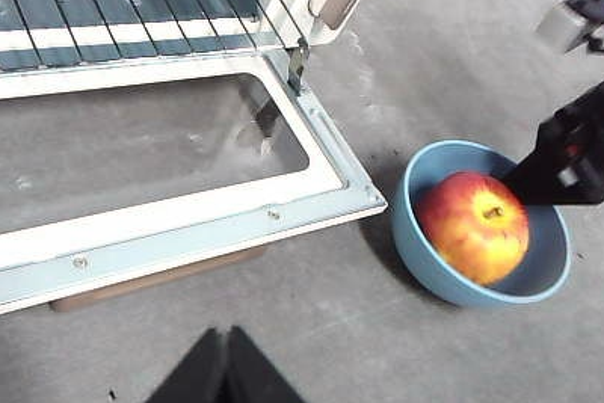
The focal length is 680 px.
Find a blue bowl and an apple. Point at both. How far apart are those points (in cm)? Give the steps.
Blue bowl: at (541, 273), depth ≈ 45.8 cm
Apple: at (474, 221), depth ≈ 43.9 cm
Offset in the image plane ≈ 6.2 cm
Depth offset = 45.8 − 43.9 = 1.9 cm
Distance = √(offset in the image plane² + depth offset²) = √(6.2² + 1.9²) = 6.5 cm
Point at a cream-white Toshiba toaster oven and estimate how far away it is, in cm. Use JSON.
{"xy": [65, 50], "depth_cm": 43.2}
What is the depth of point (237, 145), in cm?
49.4
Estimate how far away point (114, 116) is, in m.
0.468
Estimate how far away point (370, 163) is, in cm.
53.3
